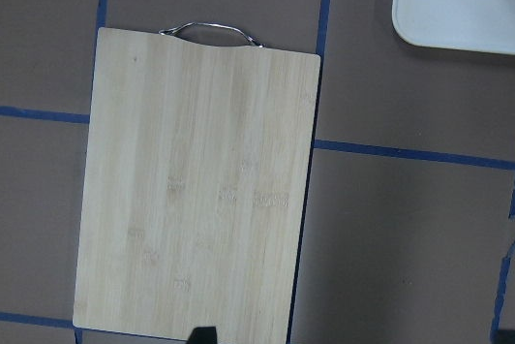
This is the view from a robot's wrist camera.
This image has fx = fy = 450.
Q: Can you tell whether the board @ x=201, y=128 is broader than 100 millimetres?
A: yes
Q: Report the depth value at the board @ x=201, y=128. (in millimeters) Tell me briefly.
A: Looks like 499 millimetres.
